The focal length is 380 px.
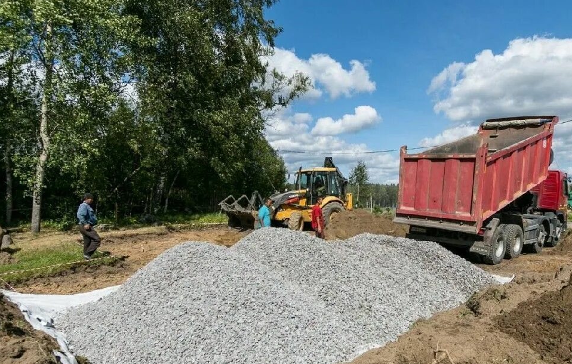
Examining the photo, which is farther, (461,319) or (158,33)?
(158,33)

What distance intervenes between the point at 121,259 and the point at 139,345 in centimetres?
524

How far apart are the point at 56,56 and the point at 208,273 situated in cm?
1043

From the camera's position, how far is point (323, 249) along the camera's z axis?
6547 millimetres

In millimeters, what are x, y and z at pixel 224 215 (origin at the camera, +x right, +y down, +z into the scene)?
(-3116, 1686, 19589)

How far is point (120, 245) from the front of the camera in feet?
36.0

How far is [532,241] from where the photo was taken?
10.2 meters

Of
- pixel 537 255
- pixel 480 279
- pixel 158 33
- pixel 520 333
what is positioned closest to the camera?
pixel 520 333

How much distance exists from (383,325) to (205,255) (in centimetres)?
273

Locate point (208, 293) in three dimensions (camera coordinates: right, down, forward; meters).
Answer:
(-0.97, 1.39, 4.80)

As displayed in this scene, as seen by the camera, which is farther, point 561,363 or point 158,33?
point 158,33

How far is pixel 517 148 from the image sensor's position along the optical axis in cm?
878

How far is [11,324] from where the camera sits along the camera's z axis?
374 cm

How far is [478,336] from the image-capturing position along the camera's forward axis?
441 centimetres

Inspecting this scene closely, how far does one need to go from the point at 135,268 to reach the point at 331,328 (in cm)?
539

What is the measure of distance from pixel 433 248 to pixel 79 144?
10.7 m

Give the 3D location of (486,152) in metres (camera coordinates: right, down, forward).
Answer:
(4.06, -0.60, 7.77)

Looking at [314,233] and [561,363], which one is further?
[314,233]

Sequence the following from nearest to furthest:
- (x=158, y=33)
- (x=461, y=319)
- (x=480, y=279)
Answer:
(x=461, y=319) → (x=480, y=279) → (x=158, y=33)

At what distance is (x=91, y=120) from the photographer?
12.6 metres

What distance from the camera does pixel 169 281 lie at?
531cm

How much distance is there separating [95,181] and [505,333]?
14435 mm

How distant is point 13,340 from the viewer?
3.32m
